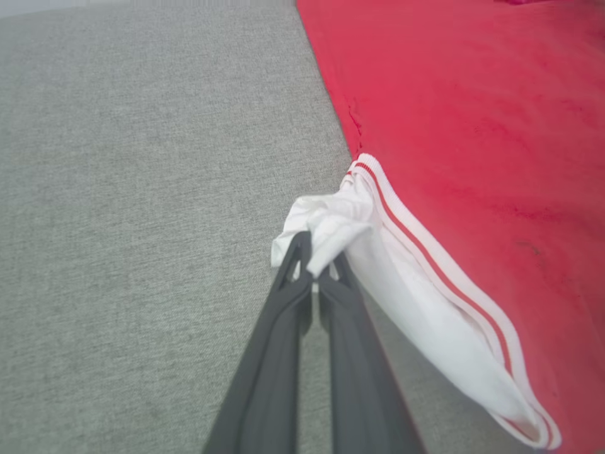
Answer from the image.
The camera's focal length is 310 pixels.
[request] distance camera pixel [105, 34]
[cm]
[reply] approximately 27.4 cm
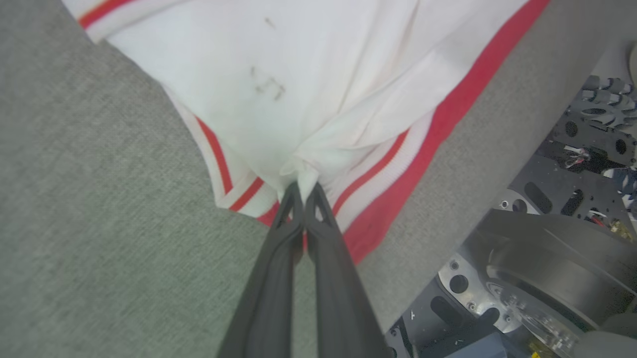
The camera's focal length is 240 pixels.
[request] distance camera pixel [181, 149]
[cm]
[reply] approximately 9.9 cm
